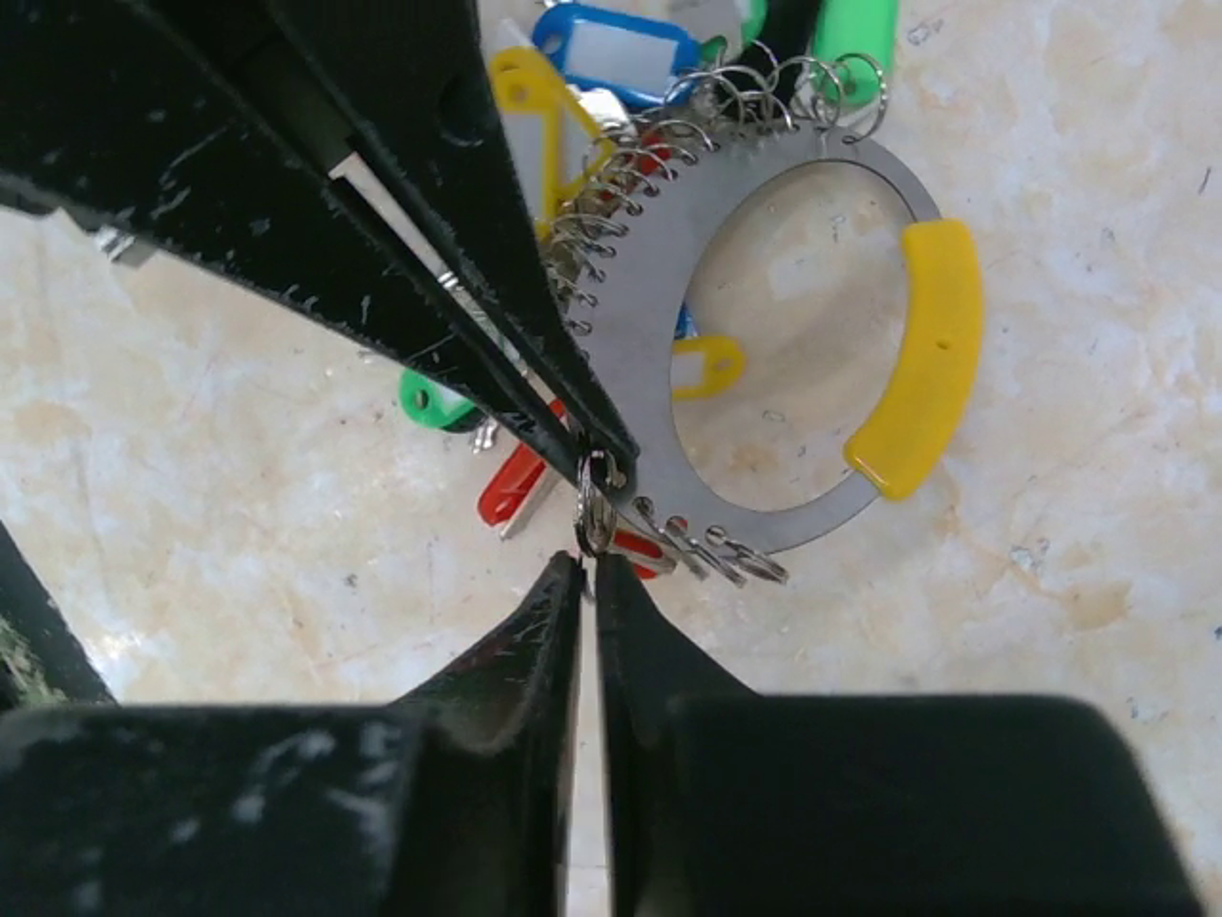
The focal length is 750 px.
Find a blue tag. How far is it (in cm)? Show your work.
Position in the image: (631, 56)
Opposite edges: (533, 39), (684, 72)
Apparent size = √((684 − 533)² + (72 − 39)²) = 155 px
Physical size ≈ 4.0 cm
Depth = focal length × physical size / apparent size = 750 × 4.0 / 155 = 19.4 cm
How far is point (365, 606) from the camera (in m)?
0.227
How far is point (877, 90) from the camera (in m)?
0.210
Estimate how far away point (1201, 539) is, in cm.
22.0
